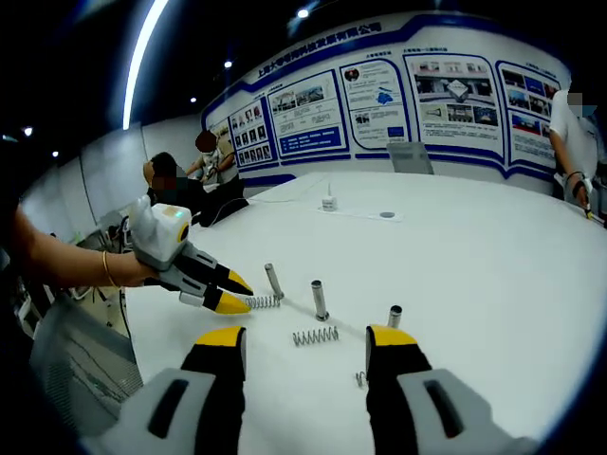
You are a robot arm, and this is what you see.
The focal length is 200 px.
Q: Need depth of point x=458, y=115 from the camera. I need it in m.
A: The depth is 1.24 m.
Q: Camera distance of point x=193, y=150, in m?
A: Looks like 3.86 m.
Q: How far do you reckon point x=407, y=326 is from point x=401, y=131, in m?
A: approx 2.13 m
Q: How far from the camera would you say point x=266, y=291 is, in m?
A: Close to 0.31 m.
